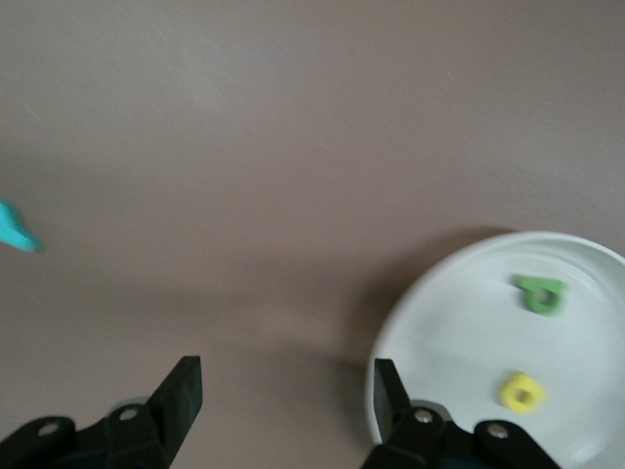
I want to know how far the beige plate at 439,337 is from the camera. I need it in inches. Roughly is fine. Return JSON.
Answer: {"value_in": 10}
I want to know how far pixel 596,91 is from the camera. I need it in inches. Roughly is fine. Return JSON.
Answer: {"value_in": 9}
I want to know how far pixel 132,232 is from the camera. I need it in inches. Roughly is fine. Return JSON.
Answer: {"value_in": 9}
